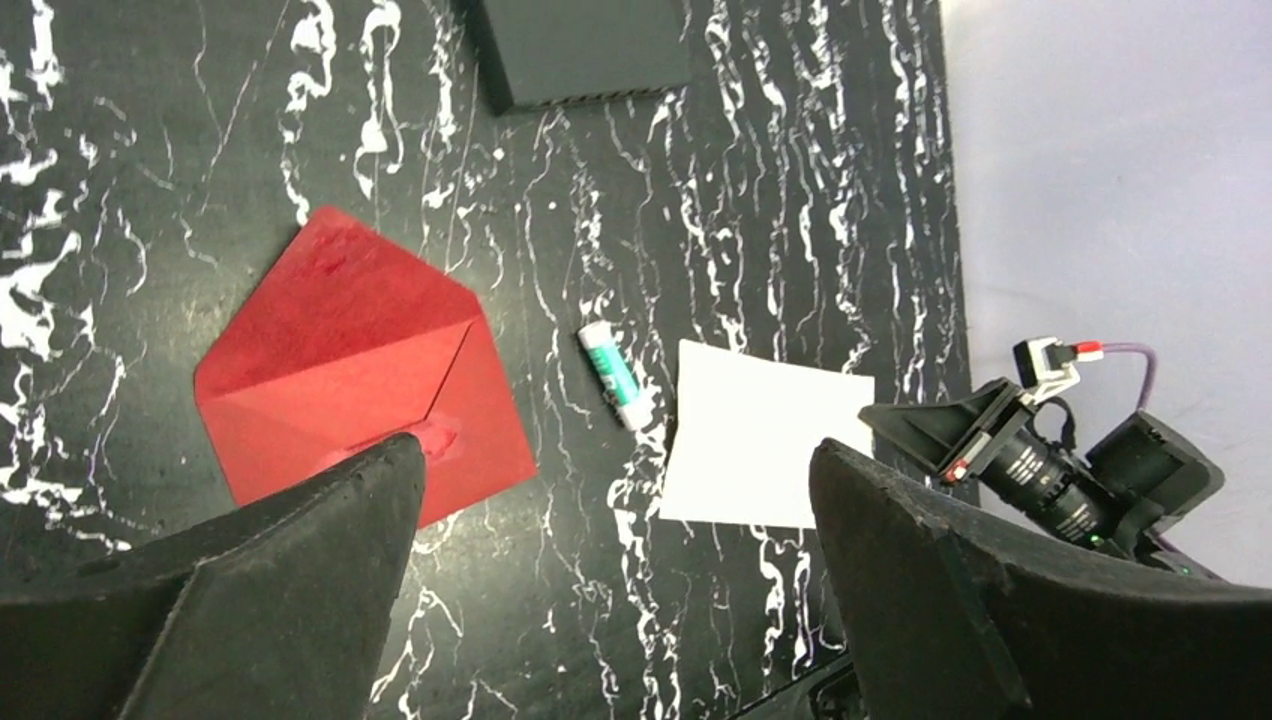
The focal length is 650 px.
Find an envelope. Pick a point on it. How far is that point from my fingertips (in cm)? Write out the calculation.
Where the fingertips would meet: pixel (613, 443), depth ≈ 14.9 cm
Envelope: pixel (351, 359), depth ≈ 36.6 cm
Ahead = object depth − fingertip depth = 36.6 − 14.9 = 21.7 cm
Right of the fingertips ≈ -15.2 cm
Down from the fingertips ≈ -2.2 cm
Distance = √(ahead² + right² + down²) = √(21.7² + (-15.2)² + (-2.2)²) = 26.6 cm
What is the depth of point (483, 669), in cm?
40.7
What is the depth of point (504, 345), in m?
0.42
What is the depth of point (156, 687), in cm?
6.5
